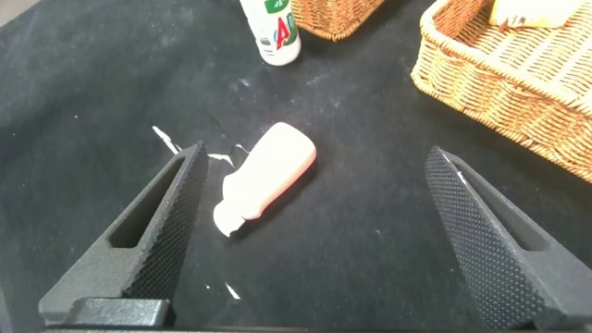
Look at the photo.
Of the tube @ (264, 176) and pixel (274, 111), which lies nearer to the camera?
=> tube @ (264, 176)
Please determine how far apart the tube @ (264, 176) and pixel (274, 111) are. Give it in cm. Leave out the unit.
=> 9.5
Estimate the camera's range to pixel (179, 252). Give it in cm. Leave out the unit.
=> 9.7
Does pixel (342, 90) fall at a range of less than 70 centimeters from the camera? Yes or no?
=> yes
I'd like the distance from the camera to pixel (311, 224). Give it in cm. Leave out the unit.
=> 27.5
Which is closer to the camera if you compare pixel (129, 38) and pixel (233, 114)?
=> pixel (233, 114)
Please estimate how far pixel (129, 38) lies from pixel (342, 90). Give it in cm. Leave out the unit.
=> 35.2
